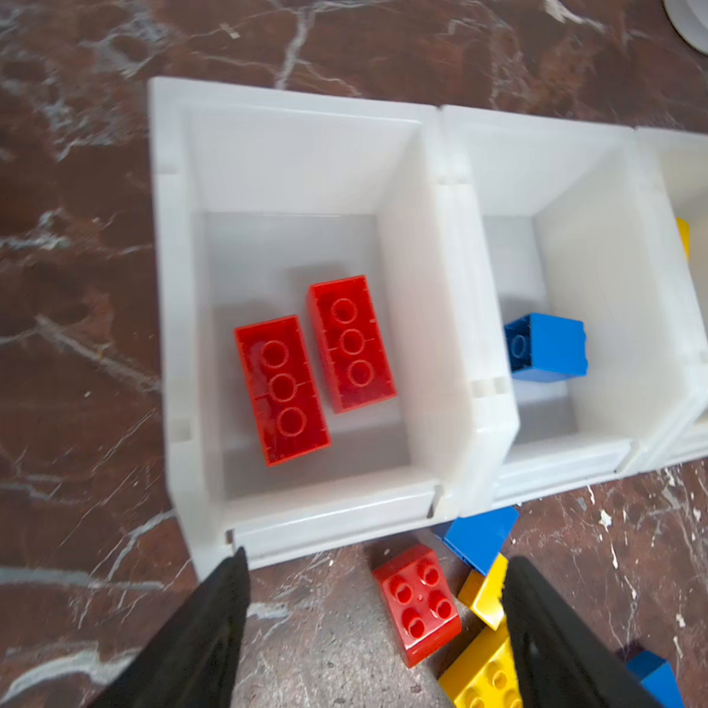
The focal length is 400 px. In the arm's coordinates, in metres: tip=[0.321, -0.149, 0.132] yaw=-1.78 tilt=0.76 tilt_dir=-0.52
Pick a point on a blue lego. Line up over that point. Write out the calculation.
Blue lego: at (547, 350)
Going straight down, the gripper lands at: (319, 528)
Gap right in the picture ≈ 0.131 m
Gap up in the picture ≈ 0.083 m
Picture right, in the arm's axes = (cos(yaw), sin(yaw)) = (cos(-1.78), sin(-1.78)) = (-0.208, -0.978)
Picture up, in the arm's axes = (-sin(yaw), cos(yaw)) = (0.978, -0.208)
Move = gap right × picture right + gap up × picture up = 0.131 × (-0.208, -0.978) + 0.083 × (0.978, -0.208) = (0.054, -0.145) m
Goal = tip + move = (0.321, -0.149) + (0.054, -0.145) = (0.375, -0.294) m
Length of the move = √(0.054² + (-0.145)²) = 0.155 m
Lined up already (within 0.02 m)? 0.155 ≥ 0.02, so no
